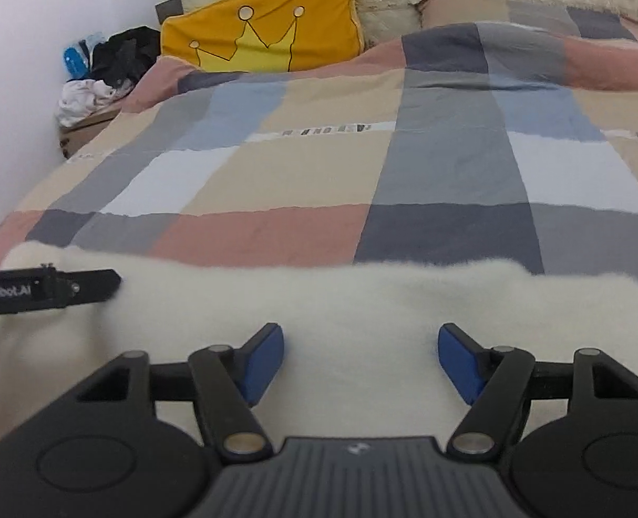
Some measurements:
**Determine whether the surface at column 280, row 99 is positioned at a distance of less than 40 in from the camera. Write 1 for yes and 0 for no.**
1

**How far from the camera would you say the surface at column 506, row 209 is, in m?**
0.350

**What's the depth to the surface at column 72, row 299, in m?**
0.184

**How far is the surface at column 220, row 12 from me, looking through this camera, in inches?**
36.9

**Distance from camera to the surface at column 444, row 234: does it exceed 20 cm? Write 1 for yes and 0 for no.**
1

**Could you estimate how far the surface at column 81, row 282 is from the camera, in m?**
0.180

